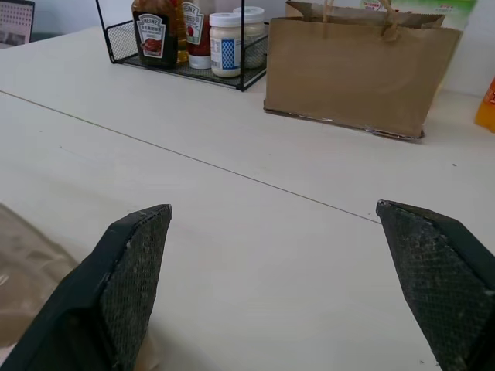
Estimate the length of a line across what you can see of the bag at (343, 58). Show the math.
True span ≈ 21.5 cm
Edge pixels: (269, 44), (442, 79)
Span in the image = √((442 - 269)² + (79 - 44)²) = 177 px
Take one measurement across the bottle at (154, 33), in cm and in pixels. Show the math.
True span ≈ 7.5 cm
Edge pixels: (135, 34), (176, 33)
Span in the image = √((176 - 135)² + (34 - 33)²) = 41 px
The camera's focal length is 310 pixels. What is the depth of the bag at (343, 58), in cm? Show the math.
Depth = focal length × true span / span in the image = 310 × 21.5 / 177 = 37.7 cm
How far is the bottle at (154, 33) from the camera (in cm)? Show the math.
Depth = focal length × true span / span in the image = 310 × 7.5 / 41 = 56.7 cm
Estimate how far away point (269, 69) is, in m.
0.420
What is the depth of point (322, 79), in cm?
40.3
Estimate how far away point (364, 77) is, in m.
0.382
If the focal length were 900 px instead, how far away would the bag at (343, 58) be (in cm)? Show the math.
Depth = focal length × true span / span in the image = 900 × 21.5 / 177 = 109.3 cm
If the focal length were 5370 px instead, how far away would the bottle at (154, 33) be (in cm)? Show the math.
Depth = focal length × true span / span in the image = 5370 × 7.5 / 41 = 982.3 cm
